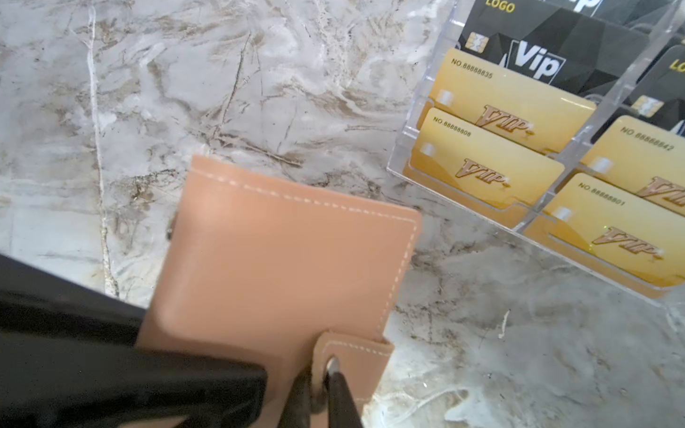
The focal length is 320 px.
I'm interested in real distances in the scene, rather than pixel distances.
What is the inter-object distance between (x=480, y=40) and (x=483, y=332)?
0.172 meters

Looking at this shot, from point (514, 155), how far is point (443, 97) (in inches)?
2.19

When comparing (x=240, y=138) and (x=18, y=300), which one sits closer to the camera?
(x=18, y=300)

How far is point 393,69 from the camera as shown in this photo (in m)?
0.276

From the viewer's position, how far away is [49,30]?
11.89 inches

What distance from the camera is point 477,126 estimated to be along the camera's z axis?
0.214 metres

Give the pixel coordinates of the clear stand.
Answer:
[400, 160]

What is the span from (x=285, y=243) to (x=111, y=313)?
1.62 inches

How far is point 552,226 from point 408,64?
0.530 feet

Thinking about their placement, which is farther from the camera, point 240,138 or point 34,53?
point 34,53

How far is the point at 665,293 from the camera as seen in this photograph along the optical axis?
8.39 inches

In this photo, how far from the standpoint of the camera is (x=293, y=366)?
0.285 ft

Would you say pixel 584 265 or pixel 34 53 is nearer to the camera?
pixel 584 265

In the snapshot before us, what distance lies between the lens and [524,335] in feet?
0.715

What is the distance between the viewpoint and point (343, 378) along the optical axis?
0.301 feet

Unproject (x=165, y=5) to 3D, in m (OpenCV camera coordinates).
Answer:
(-0.178, -0.195, 0.304)

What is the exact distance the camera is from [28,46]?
0.298 m

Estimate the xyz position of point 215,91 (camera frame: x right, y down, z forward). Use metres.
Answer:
(-0.115, -0.103, 0.276)
